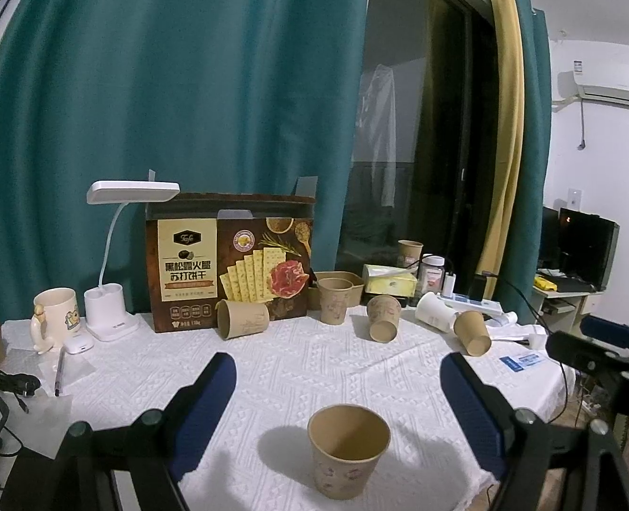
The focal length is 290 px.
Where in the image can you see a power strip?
(475, 306)

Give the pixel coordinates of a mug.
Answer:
(53, 316)

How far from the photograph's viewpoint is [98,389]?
301 mm

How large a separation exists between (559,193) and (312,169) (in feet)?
6.551

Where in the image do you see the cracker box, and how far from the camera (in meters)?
(230,269), 0.532 meters

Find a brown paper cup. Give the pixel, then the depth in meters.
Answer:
(348, 450), 0.253 meters

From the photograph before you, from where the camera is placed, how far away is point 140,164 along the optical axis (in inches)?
19.57

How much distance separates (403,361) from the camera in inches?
18.48

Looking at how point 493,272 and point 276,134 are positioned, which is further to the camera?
point 493,272

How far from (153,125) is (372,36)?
151.0 cm

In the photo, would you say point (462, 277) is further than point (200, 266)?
Yes

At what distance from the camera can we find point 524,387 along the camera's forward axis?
14.57 inches

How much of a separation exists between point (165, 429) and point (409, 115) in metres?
1.645

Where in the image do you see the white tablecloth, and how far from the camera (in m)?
(292,347), 0.504 m

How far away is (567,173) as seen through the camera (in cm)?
146.2

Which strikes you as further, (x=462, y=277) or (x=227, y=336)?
(x=462, y=277)

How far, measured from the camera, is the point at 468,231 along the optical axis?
1.177 m

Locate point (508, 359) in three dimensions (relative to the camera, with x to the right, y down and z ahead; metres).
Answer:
(0.382, 0.202, 0.458)

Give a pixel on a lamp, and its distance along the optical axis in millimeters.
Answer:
(110, 302), 455 millimeters

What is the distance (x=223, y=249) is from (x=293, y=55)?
0.470 m

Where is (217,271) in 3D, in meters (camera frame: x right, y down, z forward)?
(-0.181, 0.028, 0.522)

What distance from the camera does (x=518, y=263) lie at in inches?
39.45

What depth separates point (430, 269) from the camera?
30.44 inches
